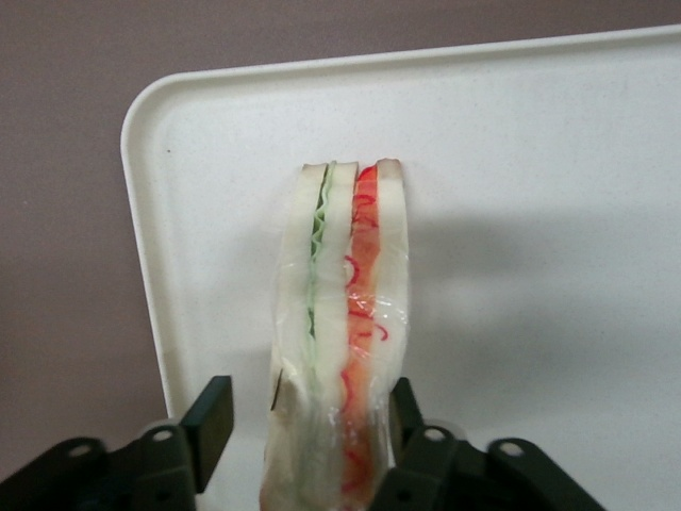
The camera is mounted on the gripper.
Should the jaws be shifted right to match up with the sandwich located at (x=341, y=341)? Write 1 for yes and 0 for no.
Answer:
1
